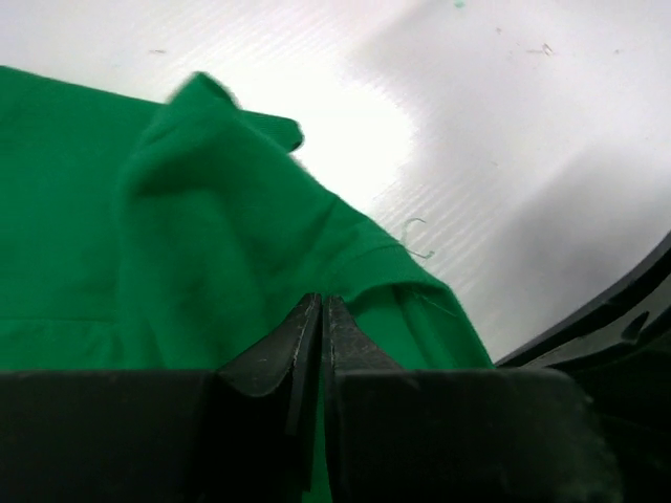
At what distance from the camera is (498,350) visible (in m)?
0.169

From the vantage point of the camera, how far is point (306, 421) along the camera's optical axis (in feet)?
0.318

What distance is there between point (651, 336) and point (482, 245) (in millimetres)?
86

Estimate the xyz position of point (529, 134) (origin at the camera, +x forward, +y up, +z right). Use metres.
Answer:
(0.182, 0.055, 0.085)

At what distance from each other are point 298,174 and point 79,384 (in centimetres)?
13.7

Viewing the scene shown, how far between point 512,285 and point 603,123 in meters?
0.086

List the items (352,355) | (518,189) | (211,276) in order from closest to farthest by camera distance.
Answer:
(352,355) → (211,276) → (518,189)

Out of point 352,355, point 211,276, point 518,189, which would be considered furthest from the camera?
point 518,189

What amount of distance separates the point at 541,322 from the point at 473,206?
56 mm

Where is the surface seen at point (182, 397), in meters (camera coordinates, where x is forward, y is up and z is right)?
(0.033, -0.011, -0.013)

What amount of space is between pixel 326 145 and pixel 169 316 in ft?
0.316

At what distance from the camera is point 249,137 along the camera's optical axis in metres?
0.163

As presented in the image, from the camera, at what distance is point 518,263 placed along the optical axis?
0.570ft

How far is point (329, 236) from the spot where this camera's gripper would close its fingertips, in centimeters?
2.8

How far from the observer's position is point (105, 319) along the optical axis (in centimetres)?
16.5

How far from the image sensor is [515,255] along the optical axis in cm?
17.4

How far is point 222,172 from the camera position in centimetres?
16.4

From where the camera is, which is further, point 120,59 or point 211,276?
point 120,59

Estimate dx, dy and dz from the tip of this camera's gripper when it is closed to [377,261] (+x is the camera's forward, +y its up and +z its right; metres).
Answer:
(0.008, 0.015, 0.021)

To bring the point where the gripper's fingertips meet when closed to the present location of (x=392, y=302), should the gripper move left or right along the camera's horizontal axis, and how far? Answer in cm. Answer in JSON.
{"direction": "right", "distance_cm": 2.7}

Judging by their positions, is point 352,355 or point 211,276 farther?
point 211,276

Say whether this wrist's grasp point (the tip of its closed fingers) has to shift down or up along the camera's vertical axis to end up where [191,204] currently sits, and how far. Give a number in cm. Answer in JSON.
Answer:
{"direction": "up", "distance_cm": 3.7}

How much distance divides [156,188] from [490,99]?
0.149 metres

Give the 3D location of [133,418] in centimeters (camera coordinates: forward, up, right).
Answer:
(3.1, -1.2, -1.6)

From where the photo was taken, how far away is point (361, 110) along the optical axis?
18.2cm

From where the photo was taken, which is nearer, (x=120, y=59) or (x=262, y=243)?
(x=262, y=243)

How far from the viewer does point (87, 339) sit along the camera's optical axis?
16.3 cm
